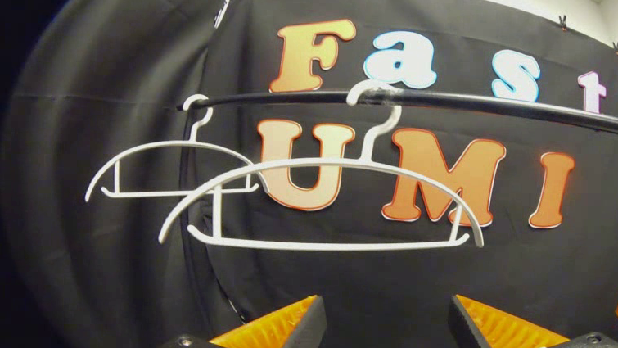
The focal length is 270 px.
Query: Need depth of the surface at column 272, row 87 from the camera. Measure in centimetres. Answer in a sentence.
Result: Measured from the camera, the surface at column 272, row 87 is 77.8 centimetres away.
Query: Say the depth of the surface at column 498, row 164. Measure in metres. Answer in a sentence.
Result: Along the camera's viewing axis, the surface at column 498, row 164 is 0.588 metres out.
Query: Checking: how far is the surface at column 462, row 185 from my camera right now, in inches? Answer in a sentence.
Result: The surface at column 462, row 185 sits 24.5 inches from the camera.
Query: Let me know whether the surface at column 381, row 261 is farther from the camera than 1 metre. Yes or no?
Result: no
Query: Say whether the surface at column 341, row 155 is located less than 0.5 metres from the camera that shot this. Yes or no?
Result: no
